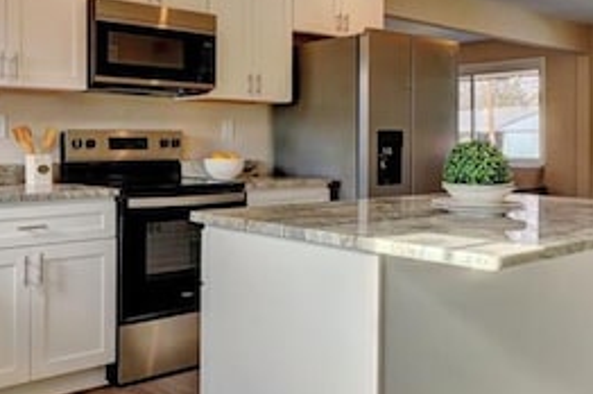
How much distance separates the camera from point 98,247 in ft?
9.48

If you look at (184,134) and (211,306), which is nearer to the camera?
(211,306)

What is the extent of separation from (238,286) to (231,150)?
2334 mm

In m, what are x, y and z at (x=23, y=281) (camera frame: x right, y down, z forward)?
(-1.13, 0.35, 2.63)

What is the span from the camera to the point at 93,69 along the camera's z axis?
9.94 feet

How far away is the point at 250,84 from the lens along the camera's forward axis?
12.6 feet

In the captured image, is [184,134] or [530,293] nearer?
[530,293]

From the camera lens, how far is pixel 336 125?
3994mm

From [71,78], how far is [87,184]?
0.53 meters

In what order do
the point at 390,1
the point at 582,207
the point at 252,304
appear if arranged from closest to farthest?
the point at 252,304
the point at 582,207
the point at 390,1

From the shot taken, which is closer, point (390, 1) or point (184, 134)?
point (184, 134)

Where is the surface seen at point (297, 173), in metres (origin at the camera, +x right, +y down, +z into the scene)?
(-0.02, -0.16, 4.23)

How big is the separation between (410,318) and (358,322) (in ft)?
0.46

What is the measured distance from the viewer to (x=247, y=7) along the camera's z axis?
12.4 ft

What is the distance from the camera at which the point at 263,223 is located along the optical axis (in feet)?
5.77

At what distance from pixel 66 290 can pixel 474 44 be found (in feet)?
22.0

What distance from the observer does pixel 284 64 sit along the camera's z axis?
158 inches

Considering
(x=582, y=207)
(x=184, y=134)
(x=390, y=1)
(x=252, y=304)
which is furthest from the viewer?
(x=390, y=1)

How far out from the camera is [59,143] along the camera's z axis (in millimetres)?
3291

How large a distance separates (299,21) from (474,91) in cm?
501

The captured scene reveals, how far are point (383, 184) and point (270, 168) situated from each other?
768mm

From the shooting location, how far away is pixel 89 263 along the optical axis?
286 cm

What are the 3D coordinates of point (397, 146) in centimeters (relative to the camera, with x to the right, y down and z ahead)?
(56, -31, 405)
